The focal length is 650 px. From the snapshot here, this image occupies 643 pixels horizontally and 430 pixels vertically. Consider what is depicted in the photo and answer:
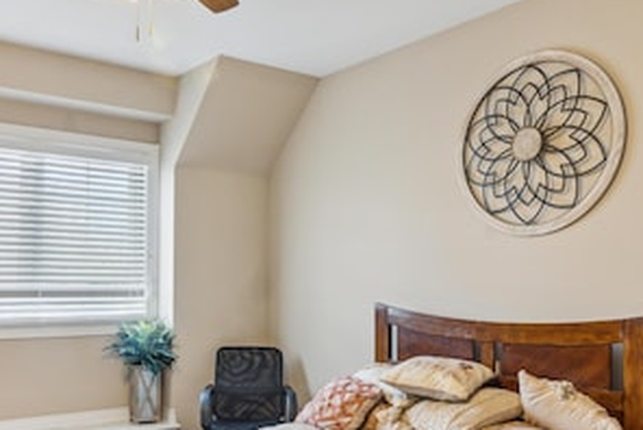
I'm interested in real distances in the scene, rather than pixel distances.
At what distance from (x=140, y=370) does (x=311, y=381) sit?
1.16m

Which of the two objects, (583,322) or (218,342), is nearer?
(583,322)

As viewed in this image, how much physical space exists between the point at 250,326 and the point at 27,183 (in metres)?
1.78

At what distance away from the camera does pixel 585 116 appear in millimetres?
3020

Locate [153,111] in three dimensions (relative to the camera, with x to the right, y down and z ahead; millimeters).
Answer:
(-1122, -664, 4296)

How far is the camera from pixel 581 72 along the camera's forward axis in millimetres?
3046

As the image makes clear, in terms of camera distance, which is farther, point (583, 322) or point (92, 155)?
point (92, 155)

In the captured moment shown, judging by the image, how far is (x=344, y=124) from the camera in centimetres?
419

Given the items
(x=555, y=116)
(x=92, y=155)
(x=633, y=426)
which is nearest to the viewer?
(x=633, y=426)

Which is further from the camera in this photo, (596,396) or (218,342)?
(218,342)

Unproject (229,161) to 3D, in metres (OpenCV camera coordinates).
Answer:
(-0.66, -0.35, 4.54)

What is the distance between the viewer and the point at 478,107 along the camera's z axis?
341 centimetres

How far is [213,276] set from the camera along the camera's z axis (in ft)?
14.5

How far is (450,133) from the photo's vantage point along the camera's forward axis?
3.54 meters

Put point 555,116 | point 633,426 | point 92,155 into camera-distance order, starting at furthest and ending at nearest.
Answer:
1. point 92,155
2. point 555,116
3. point 633,426

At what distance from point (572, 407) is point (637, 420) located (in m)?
0.25

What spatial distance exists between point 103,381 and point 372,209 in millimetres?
2112

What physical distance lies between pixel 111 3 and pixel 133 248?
5.88 ft

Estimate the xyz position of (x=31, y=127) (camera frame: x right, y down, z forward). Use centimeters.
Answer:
(-184, -54, 402)

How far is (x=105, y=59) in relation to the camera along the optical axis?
400 centimetres

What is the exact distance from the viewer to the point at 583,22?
10.1 feet

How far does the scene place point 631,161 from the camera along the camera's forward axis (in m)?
2.86

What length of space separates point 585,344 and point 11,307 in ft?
10.6
